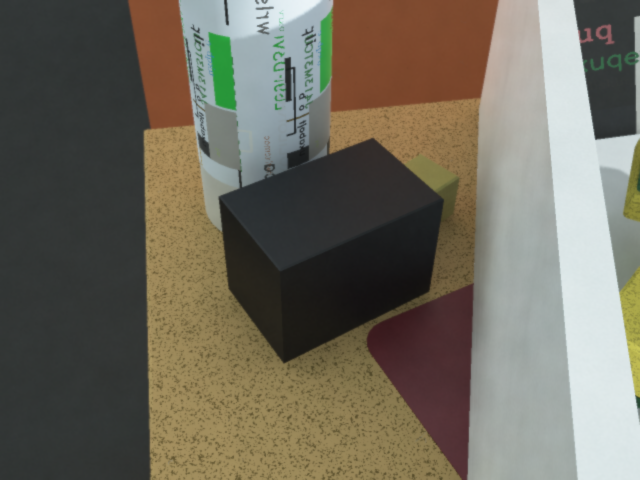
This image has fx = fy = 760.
the spot at (224, 389) or the spot at (29, 302) nearer to camera
Format: JSON
=> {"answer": "spot at (224, 389)"}
Along the optical axis, what's the offset from the spot at (619, 114) to the spot at (452, 163), in m? Format: JSON
=> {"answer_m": 0.133}
How much farther into the scene does the spot at (479, 159) lie than the spot at (374, 352), in m? Format: JSON
=> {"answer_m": 0.102}
how far is it the spot at (619, 114) to the box at (329, 245)
[m] Format: JSON
=> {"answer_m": 0.154}
The spot at (551, 18) — depth, in m? Format: JSON
=> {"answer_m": 0.284}
